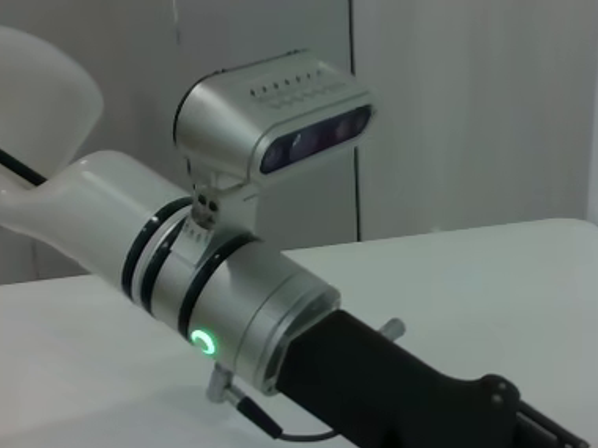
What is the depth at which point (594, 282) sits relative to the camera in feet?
2.728

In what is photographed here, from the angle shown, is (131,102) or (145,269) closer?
(145,269)

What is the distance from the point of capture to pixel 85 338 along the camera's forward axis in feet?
2.522

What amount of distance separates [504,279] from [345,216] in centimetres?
103.8

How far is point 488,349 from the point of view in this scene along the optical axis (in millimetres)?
716

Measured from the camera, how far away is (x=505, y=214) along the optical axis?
147.9 cm

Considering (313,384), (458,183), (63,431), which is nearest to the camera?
(313,384)

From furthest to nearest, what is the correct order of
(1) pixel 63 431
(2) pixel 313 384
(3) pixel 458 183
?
(3) pixel 458 183 > (1) pixel 63 431 > (2) pixel 313 384

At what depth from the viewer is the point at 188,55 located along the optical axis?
5.888ft

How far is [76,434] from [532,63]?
0.958 m

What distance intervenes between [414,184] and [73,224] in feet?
4.052

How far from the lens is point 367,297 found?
0.821m

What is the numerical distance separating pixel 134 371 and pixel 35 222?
0.843 feet

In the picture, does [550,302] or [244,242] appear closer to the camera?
[244,242]

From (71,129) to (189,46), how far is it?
1.309m

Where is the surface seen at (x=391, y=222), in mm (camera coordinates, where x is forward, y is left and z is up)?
(1774, -172, 3)

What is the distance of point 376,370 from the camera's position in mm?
420

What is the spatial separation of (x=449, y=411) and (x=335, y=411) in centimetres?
5.2

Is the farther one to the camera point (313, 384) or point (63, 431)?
point (63, 431)

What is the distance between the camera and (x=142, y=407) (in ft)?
2.166

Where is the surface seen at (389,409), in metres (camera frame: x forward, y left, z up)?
(0.409, -0.039, -0.081)

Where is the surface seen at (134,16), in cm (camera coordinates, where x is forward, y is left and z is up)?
(178.3, 29.7, 37.6)

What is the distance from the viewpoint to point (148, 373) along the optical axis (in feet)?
2.321
